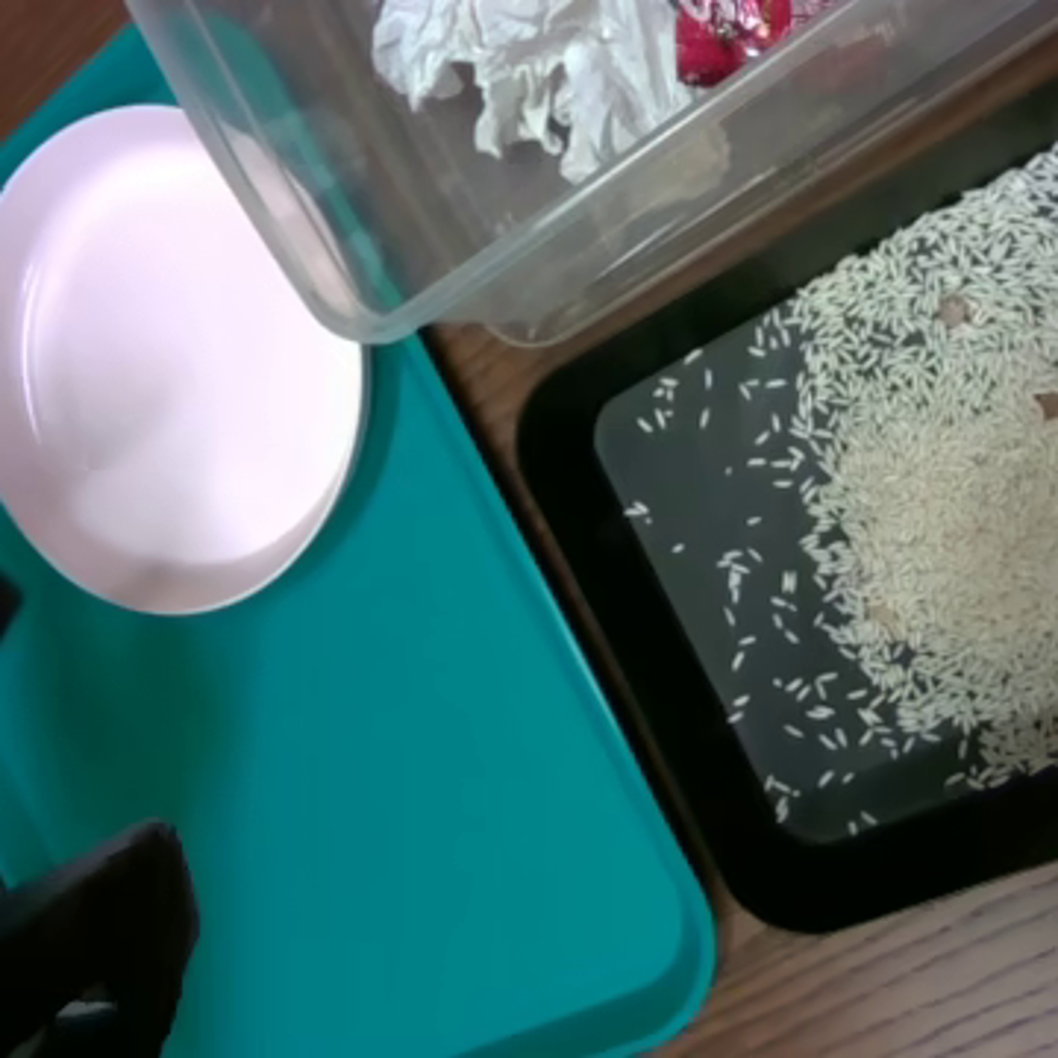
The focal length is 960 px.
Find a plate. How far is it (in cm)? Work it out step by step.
Location: (160, 380)
Opposite edges: (3, 192), (285, 565)
Size in the image = √((285 - 3)² + (565 - 192)²) = 468 px
Actual size ≈ 18.1 cm
Depth = focal length · actual size / size in the image = 960 · 18.1 / 468 = 37.1 cm
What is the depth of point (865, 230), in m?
0.29
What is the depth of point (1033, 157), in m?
0.27
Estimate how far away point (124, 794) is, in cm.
40.9
